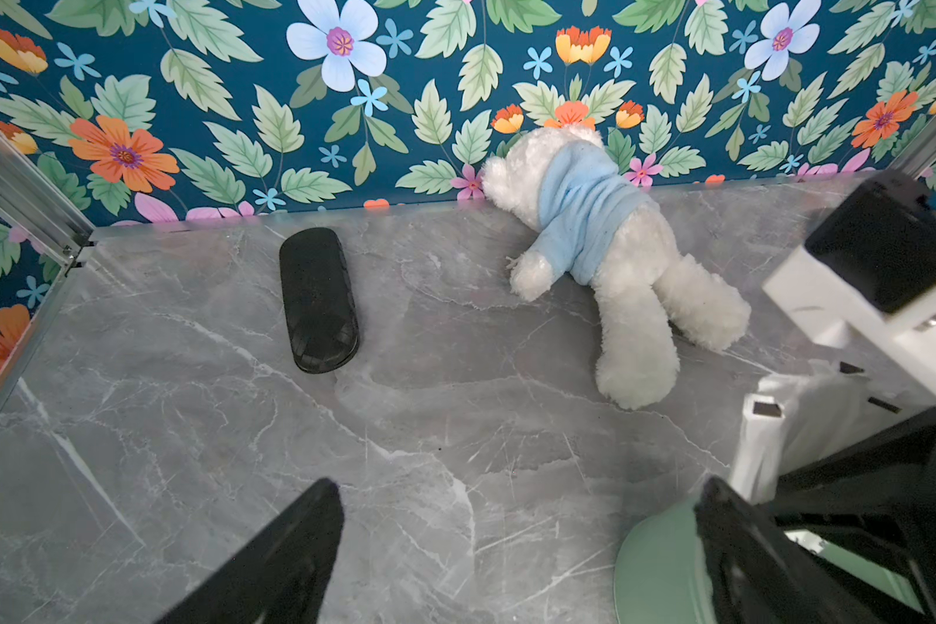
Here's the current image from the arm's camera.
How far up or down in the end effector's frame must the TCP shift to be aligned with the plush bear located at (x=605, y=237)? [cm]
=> Down: 5.0 cm
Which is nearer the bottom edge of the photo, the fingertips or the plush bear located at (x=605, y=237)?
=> The fingertips
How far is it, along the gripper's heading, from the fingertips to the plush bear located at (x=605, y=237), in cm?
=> 28.4 cm
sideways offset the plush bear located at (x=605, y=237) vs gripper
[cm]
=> Right: 7.5 cm
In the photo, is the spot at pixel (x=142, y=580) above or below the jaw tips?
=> Below
